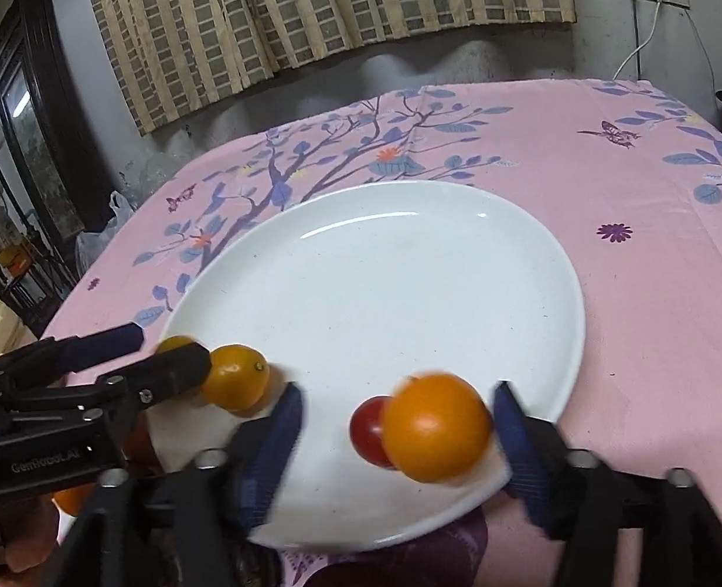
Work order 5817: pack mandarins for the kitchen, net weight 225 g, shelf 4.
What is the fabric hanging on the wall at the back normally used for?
Covering a window
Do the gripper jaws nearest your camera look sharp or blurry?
Blurry
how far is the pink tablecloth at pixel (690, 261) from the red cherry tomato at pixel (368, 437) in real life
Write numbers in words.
Two hundred twenty-three millimetres.
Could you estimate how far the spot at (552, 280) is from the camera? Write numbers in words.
One hundred sixty-seven millimetres.
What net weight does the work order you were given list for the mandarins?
The work order lists a net weight of 225 g.
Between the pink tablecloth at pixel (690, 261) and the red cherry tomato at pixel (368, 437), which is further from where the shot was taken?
The pink tablecloth.
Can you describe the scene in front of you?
A large white plate sits on a table covered with a pink cloth printed with branches, leaves and butterflies. Small orange fruits and a round red item are on the plate, with black gripper parts reaching in from the left and the bottom. A patterned curtain hangs against a grey wall behind the table.
